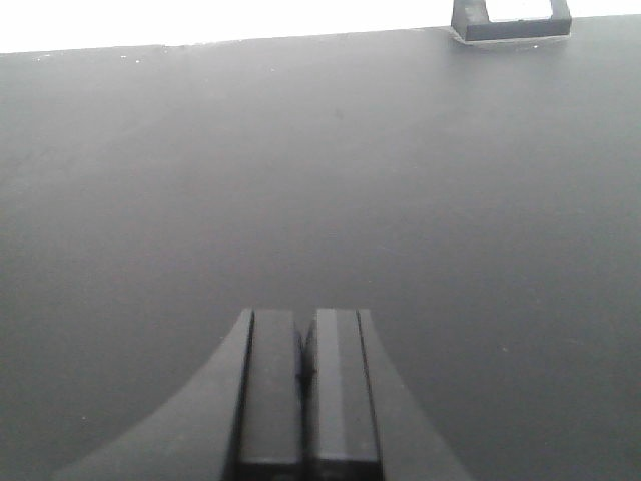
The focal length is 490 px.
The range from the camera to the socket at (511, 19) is 0.745m.
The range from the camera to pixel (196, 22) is 0.800m.
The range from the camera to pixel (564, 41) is 0.721m.
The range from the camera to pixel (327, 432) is 0.076m.
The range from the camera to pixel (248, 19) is 0.804m.
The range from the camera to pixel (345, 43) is 0.776m.
